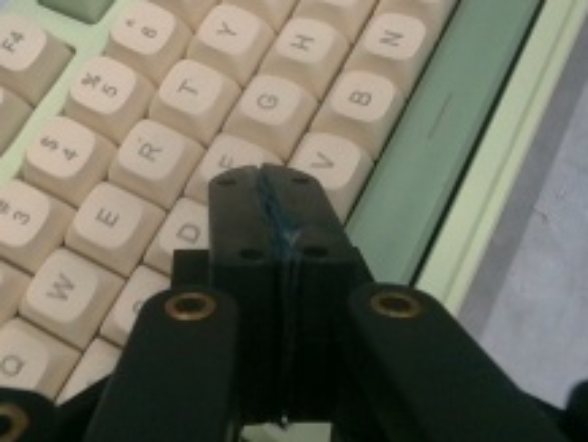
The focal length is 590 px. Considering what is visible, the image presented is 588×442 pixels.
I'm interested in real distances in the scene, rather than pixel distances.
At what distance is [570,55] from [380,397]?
0.479 feet

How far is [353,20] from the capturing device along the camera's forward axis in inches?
6.02

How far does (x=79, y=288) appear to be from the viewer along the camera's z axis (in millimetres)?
122

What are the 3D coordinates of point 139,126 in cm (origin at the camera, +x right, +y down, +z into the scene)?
(-3.7, -2.2, 13.8)

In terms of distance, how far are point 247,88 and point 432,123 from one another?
0.143ft

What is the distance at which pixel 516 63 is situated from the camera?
0.155m

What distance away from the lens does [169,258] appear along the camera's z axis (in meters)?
0.125

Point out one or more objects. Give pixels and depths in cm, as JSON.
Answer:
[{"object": "keyboard", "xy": [101, 104], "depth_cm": 13.7}]

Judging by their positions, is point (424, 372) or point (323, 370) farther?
point (323, 370)

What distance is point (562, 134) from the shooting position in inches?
6.66

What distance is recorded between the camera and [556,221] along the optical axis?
0.519 feet

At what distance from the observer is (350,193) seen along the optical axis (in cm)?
13.4

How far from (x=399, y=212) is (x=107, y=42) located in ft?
0.274

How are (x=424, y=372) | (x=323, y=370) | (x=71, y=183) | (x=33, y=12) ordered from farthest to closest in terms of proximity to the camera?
1. (x=33, y=12)
2. (x=71, y=183)
3. (x=323, y=370)
4. (x=424, y=372)

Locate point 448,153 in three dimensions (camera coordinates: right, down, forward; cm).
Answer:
(3.3, -1.5, 13.5)

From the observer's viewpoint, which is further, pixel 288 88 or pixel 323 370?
pixel 288 88

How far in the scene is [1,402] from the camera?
0.197ft

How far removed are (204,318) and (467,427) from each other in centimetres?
3.3
